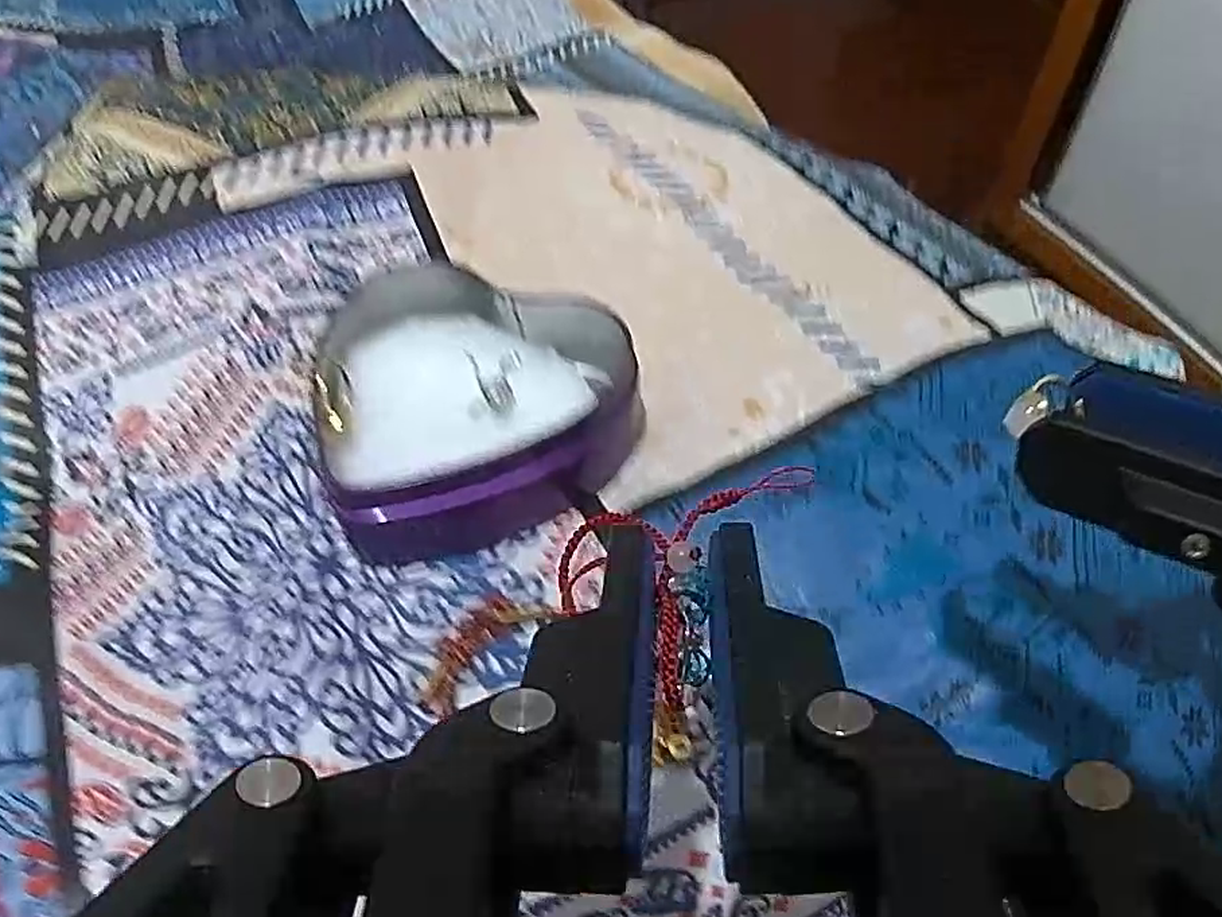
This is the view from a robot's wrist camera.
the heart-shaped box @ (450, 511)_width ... 9.3 cm
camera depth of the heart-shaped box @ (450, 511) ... 20.6 cm
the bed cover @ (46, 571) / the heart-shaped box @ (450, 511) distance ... 13.0 cm
